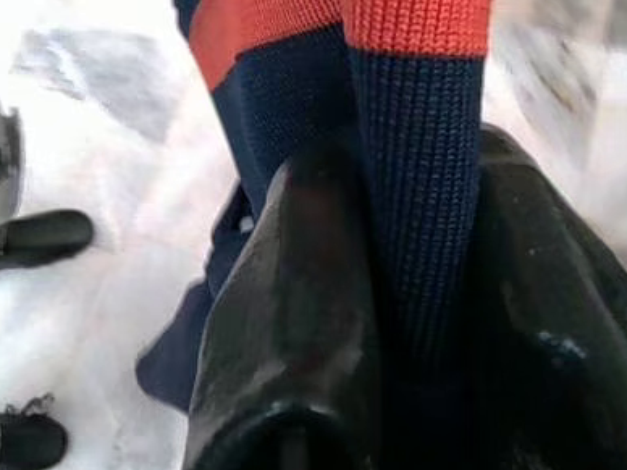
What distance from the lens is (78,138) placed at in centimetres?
93.2

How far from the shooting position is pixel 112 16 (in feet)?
3.258

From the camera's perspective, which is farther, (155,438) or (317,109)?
(155,438)

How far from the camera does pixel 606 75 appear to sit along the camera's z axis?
3.706 ft

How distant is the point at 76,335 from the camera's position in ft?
2.810

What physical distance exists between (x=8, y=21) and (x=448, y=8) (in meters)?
1.053

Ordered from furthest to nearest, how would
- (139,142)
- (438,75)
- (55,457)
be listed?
(139,142) > (55,457) > (438,75)

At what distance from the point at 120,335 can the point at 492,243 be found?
2.808ft

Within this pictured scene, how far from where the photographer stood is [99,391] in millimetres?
844

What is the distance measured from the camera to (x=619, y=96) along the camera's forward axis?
3.683 ft

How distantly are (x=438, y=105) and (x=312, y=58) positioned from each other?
0.124 feet

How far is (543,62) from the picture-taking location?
1111 millimetres

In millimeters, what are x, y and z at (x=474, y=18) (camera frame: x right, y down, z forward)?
(16, -21, 62)

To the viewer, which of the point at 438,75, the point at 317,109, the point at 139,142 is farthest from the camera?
the point at 139,142

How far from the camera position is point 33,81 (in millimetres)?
945

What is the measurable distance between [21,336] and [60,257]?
109 millimetres

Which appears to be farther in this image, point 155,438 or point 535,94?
point 535,94

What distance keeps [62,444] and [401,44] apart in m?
0.857

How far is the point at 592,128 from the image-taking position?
3.587ft

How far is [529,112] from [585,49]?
0.185m

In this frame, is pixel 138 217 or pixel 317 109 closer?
pixel 317 109

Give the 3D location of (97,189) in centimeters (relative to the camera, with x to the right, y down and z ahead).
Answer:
(-29.7, -6.4, 91.6)

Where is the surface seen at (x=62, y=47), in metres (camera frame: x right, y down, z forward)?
(-0.367, -0.276, 0.966)
